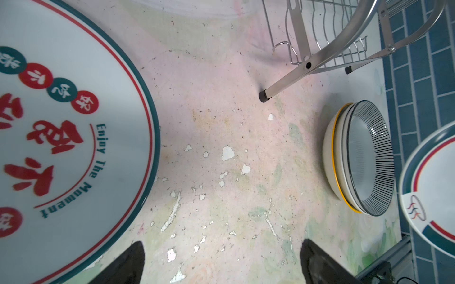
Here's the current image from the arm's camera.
**Question:** Give me the range from the camera to the white plate near 79,128. I need it in millimetres.
**Answer:** 131 mm

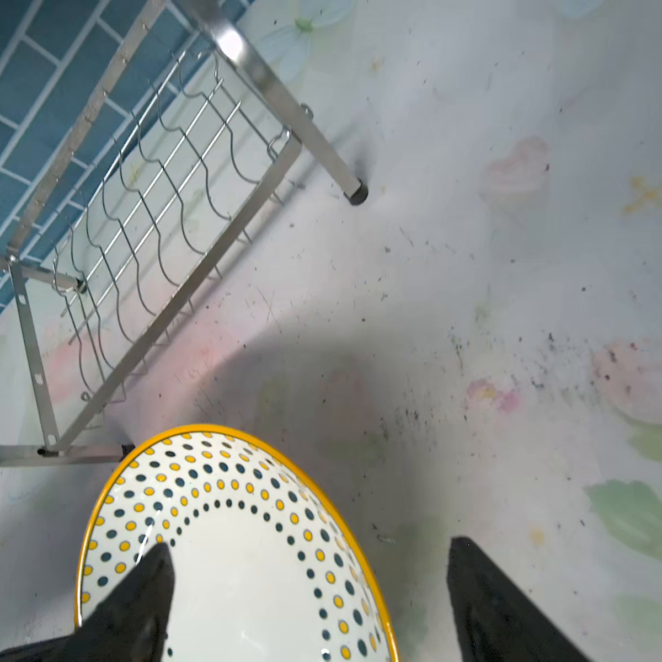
**Question:** Give me the range from the camera to the yellow-edged dotted plate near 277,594. I need it in millimetres.
**Answer:** 217 mm

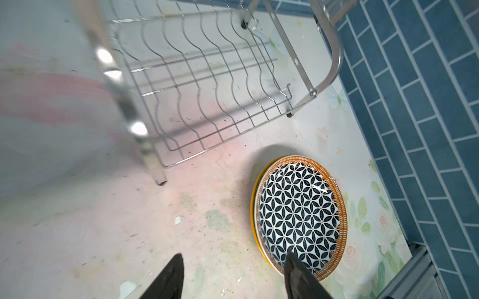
**Question:** Give me the range from the camera to the patterned plate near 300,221. I need it in millimetres.
**Answer:** 325 mm

